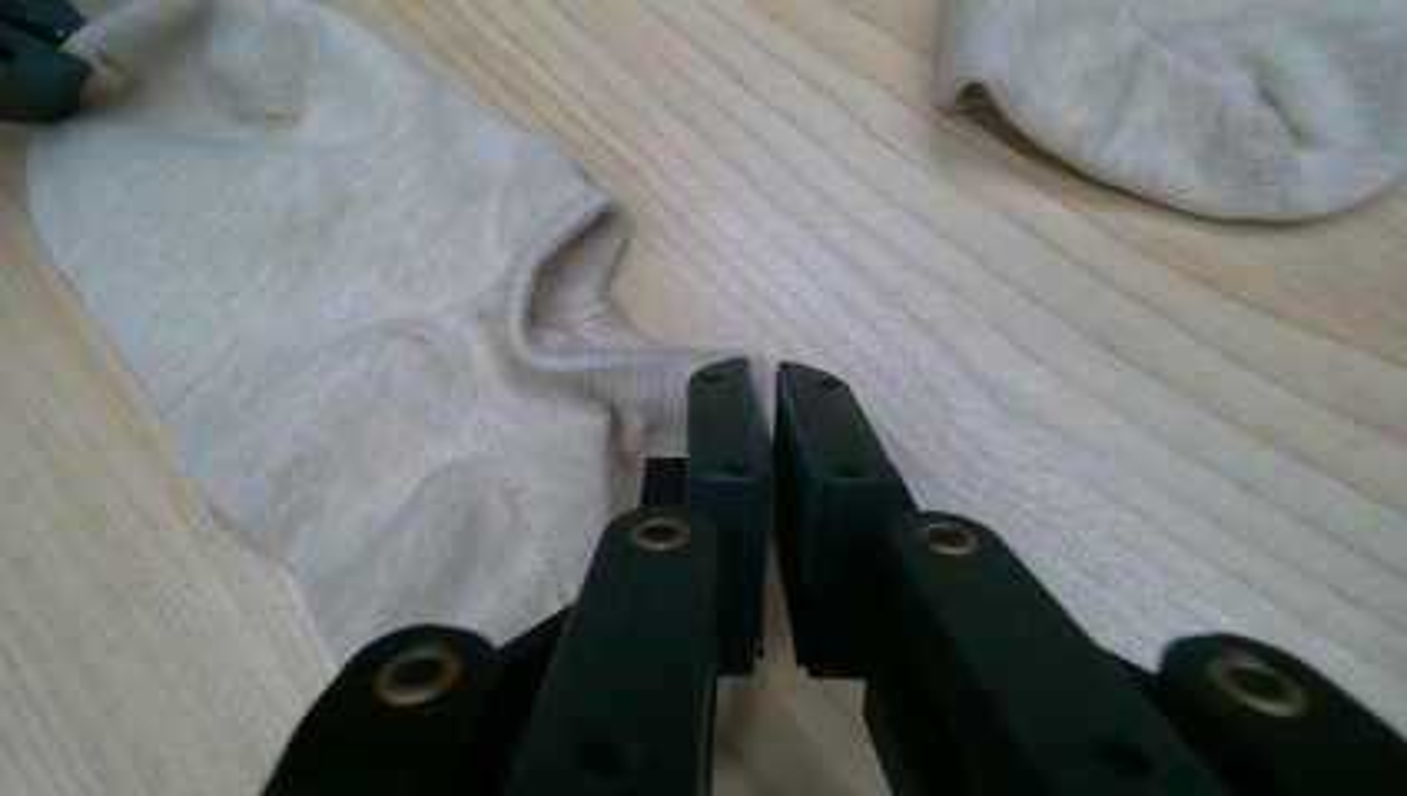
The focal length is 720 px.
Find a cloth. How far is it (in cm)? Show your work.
Position in the image: (333, 250)
Opposite edges: (164, 418), (570, 159)
Size in the image = sqrt((570 - 164)**2 + (418 - 159)**2) = 482 px
Actual size ~ 8.5 cm
Distance from the camera = focal length * actual size / size in the image = 720 * 8.5 / 482 = 12.7 cm
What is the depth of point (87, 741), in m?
0.109
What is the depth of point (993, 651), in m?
0.057
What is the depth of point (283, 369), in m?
0.125
